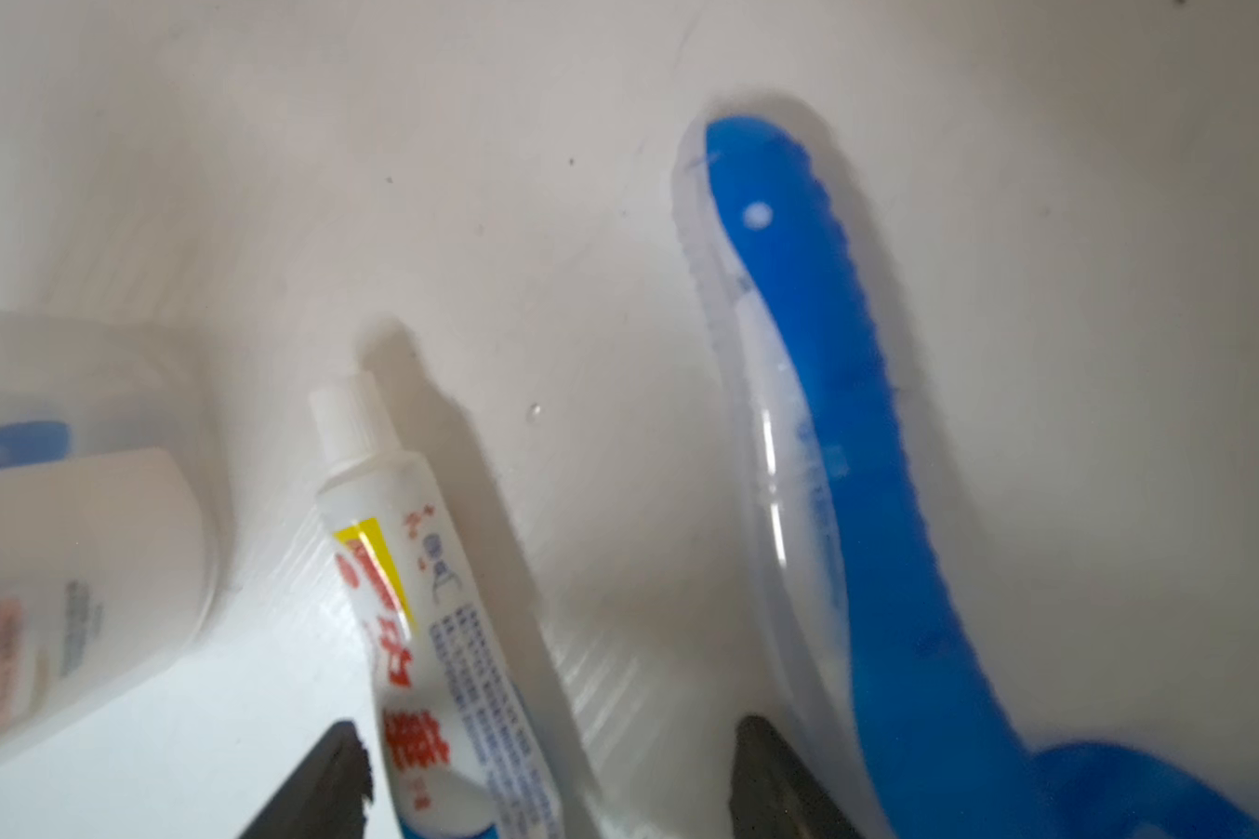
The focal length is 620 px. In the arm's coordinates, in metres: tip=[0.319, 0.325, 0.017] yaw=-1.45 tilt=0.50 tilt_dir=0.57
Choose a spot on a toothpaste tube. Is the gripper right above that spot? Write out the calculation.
Toothpaste tube: at (443, 629)
Going straight down, the gripper lands at: (544, 757)
Error right in the image ≈ -0.014 m
Error up in the image ≈ 0.019 m
Image right, in the arm's axes = (cos(yaw), sin(yaw)) = (cos(-1.45), sin(-1.45)) = (0.121, -0.993)
Image up, in the arm's axes = (-sin(yaw), cos(yaw)) = (0.993, 0.121)
Move = error right * image right + error up * image up = -0.014 * (0.121, -0.993) + 0.019 * (0.993, 0.121) = (0.017, 0.016) m
Target = tip + move = (0.319, 0.325) + (0.017, 0.016) = (0.336, 0.341) m
Distance to move = sqrt(0.017^2 + 0.016^2) = 0.023 m
Lined up (within 0.02 m)? 0.023 >= 0.02, so no
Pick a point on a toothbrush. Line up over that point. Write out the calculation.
Toothbrush: at (849, 434)
Going straight down, the gripper lands at: (544, 757)
Error right in the image ≈ 0.043 m
Error up in the image ≈ 0.046 m
Image right, in the arm's axes = (cos(yaw), sin(yaw)) = (cos(-1.45), sin(-1.45)) = (0.121, -0.993)
Image up, in the arm's axes = (-sin(yaw), cos(yaw)) = (0.993, 0.121)
Move = error right * image right + error up * image up = 0.043 * (0.121, -0.993) + 0.046 * (0.993, 0.121) = (0.051, -0.037) m
Target = tip + move = (0.319, 0.325) + (0.051, -0.037) = (0.370, 0.288) m
Distance to move = sqrt(0.051^2 + (-0.037)^2) = 0.063 m
Already lined up (within 0.02 m)? 0.063 >= 0.02, so no
